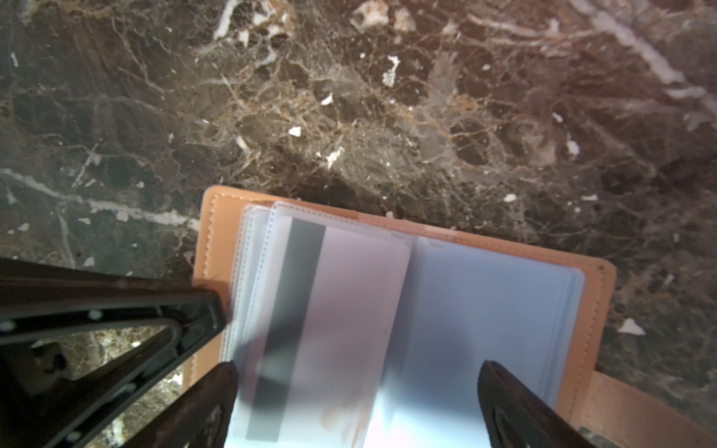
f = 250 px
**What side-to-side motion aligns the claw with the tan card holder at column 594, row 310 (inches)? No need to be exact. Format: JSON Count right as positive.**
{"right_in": 4}

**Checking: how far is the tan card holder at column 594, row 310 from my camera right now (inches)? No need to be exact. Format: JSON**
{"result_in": 4}

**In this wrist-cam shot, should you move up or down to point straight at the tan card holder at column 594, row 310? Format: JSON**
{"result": "up"}

